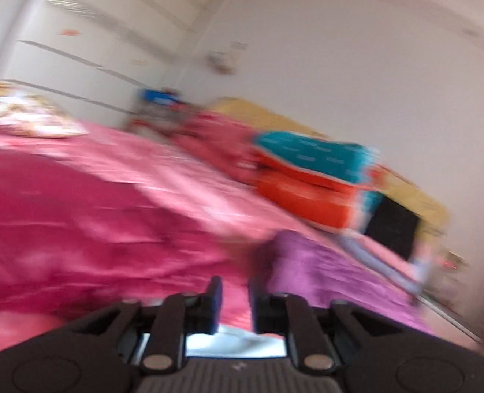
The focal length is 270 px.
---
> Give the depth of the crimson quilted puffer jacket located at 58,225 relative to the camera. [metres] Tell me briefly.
Roughly 0.18 m.
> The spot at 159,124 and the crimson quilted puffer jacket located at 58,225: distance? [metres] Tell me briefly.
About 2.22 m, straight-line.
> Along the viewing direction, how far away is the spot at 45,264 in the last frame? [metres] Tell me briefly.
Looks like 0.15 m.
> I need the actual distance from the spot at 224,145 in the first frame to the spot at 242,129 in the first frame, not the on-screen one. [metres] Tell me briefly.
That's roughly 0.15 m.
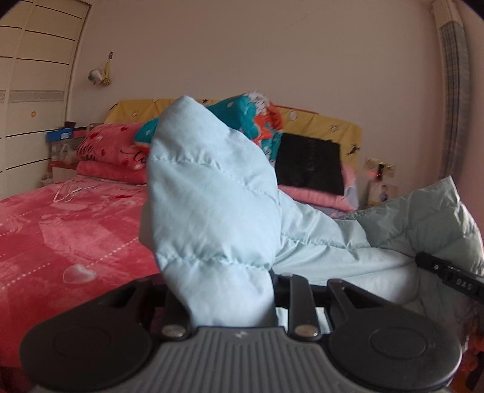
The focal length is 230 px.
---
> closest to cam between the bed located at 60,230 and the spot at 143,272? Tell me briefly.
The spot at 143,272, I think.
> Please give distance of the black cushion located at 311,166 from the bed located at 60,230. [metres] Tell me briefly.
roughly 1.10 m
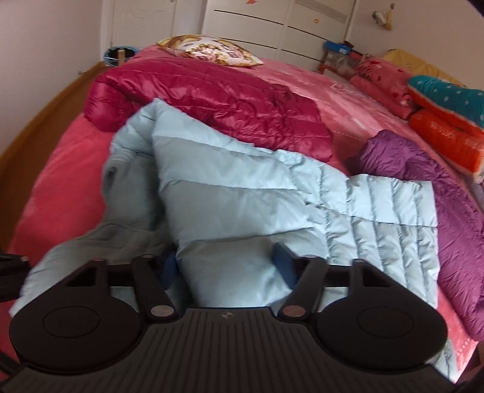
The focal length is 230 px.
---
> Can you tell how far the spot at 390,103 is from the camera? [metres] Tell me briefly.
It's about 1.14 m away.
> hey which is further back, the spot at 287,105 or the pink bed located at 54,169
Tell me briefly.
The spot at 287,105, I'd say.
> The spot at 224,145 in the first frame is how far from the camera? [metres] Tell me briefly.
That's 1.62 m.
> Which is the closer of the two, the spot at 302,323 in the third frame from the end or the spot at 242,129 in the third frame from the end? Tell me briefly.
The spot at 302,323 in the third frame from the end is nearer the lens.
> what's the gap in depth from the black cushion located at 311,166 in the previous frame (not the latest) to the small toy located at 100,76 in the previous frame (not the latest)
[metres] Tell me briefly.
It's 0.39 m farther away.
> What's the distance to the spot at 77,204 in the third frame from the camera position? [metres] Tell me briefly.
Roughly 0.25 m from the viewpoint.
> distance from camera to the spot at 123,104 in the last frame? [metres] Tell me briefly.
It's about 0.36 m away.
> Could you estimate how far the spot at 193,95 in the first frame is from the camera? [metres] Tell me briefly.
I'd say 2.48 m.
